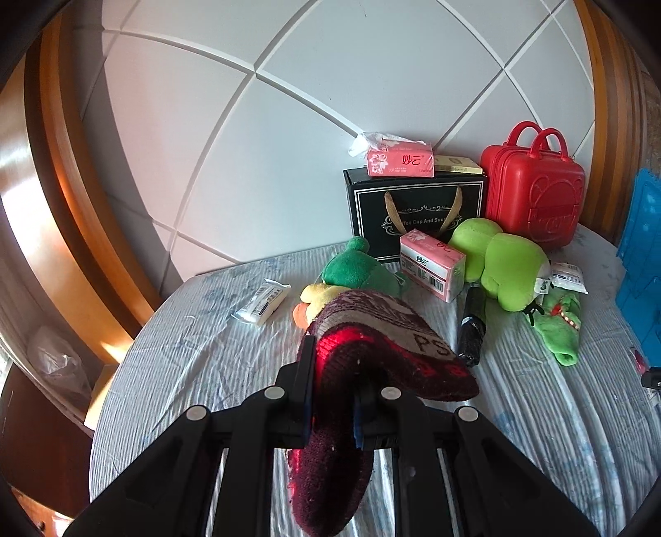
Question: Please tell me the depth of the red case seen at column 534, row 193 as seen from the camera. Give it in m. Just the number.
Answer: 0.344

Question: How far is point column 391, row 322 from me, looking through this camera in m? Just the number.
Answer: 0.142

Question: In the actual world, the white wrapped packet seen at column 262, row 302 is how far from the black gift box seen at column 413, row 206 in m? Just the number.
Answer: 0.333

Question: Distance, the striped bedsheet seen at column 173, row 371 to point column 323, row 321 in m? Just the number.
Answer: 0.419

Question: Which of these is closer to the viewer: the maroon knitted hat seen at column 372, row 355 or the striped bedsheet seen at column 173, row 371?
Answer: maroon knitted hat

Question: If you measured straight from the red case seen at column 534, row 193 to the maroon knitted hat seen at column 372, row 355 with a ruler, what would you get in m? Just the number.
Answer: 0.486

Question: How far off is the white wrapped packet seen at column 262, row 302 from whoever took this picture in m? Just the number.
Answer: 0.459

